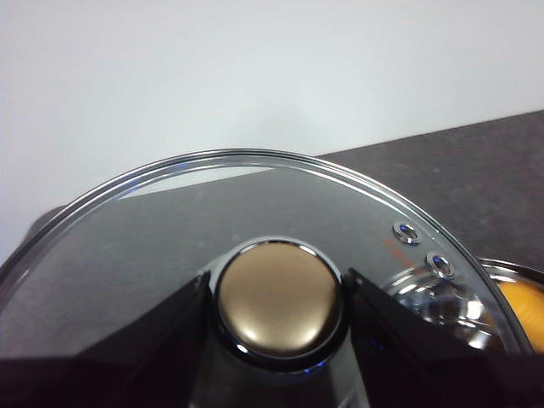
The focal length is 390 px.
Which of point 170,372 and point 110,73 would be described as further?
point 110,73

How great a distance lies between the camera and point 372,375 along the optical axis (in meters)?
0.099

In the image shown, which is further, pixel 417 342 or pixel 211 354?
pixel 211 354

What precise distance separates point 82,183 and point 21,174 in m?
0.117

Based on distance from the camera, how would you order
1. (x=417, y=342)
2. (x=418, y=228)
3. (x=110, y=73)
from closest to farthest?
(x=417, y=342)
(x=418, y=228)
(x=110, y=73)

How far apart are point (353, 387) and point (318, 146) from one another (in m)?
0.753

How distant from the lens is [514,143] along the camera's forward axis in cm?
78.4

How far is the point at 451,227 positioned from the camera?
64.1 centimetres

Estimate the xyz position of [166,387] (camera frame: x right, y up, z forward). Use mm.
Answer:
(-23, -41, 87)

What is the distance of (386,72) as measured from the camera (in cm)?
77.6

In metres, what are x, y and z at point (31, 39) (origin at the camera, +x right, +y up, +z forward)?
(-0.420, 0.288, 0.684)

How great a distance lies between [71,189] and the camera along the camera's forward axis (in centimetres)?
85.0

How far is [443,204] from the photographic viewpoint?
68.6 centimetres

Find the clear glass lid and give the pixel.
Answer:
(169, 247)

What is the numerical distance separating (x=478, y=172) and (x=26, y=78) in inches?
33.79

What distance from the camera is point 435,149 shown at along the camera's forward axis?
81.7 centimetres

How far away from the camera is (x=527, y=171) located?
712mm

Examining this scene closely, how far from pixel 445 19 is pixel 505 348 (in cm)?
74.2
